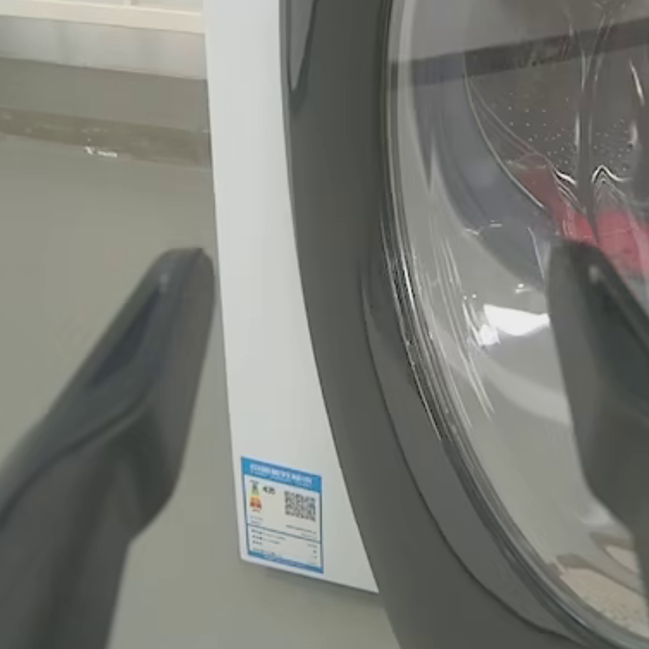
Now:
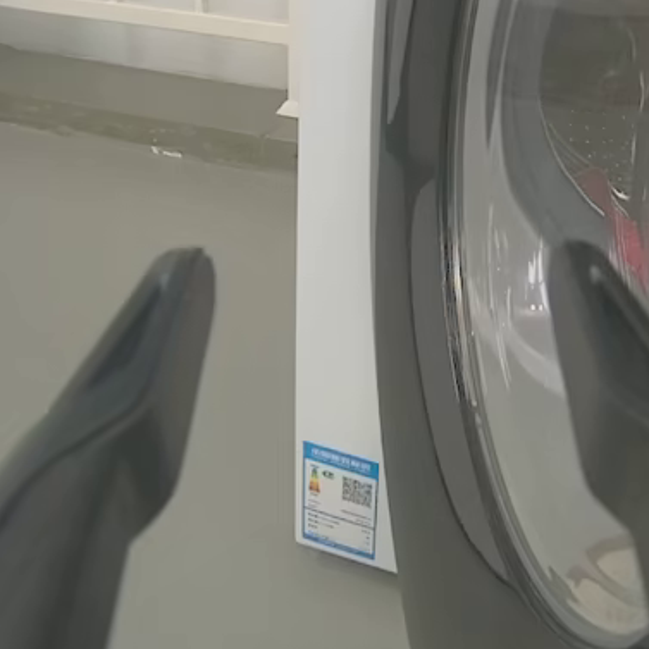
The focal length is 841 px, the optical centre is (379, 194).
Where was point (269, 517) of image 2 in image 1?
[217, 536]
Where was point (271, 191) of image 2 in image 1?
[212, 188]
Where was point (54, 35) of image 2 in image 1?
out of view
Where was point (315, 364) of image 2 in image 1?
[248, 375]
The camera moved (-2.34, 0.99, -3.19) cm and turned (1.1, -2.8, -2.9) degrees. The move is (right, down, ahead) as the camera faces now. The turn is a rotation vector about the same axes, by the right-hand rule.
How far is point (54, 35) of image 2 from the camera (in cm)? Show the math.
In image 1: out of view, so can't triangulate
Depth by eye ≈ 174.3 cm
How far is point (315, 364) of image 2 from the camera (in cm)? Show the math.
In image 1: (248, 375)
Lens distortion: small
Without the rotation = (248, 375) rotated by (-1.1, 2.8, 2.9) degrees = (280, 385)
Disparity in x = 280 - 315 = -35 px
Pixels from centre = 280 - 379 = -99 px
Depth = (focal length * move right - pixels from centre * move ahead) / disparity = (841 * (-2.34) - (-99) * (-3.19)) / (-35) = (-1967.94 - 315.81) / (-35) = -2283.75 / (-35) = 65.2 cm
